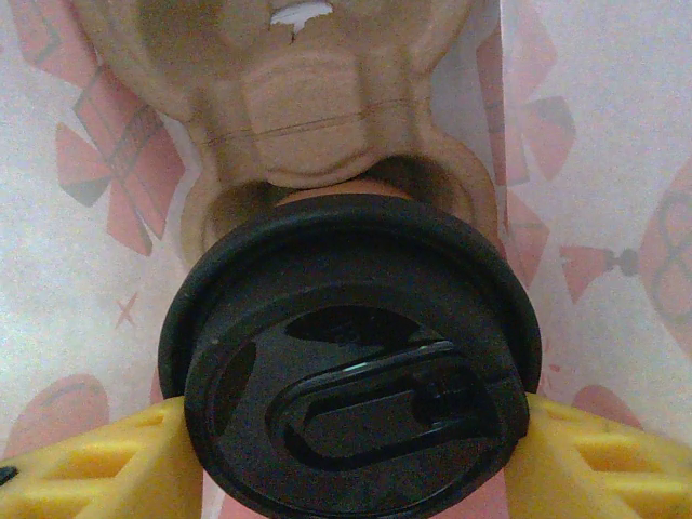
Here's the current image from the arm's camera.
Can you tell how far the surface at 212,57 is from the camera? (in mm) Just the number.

132

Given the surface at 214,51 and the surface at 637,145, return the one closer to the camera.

surface at 637,145

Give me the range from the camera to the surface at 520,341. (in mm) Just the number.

90

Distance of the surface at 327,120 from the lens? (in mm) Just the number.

124

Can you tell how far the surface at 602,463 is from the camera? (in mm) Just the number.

71

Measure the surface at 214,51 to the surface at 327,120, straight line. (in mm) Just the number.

45

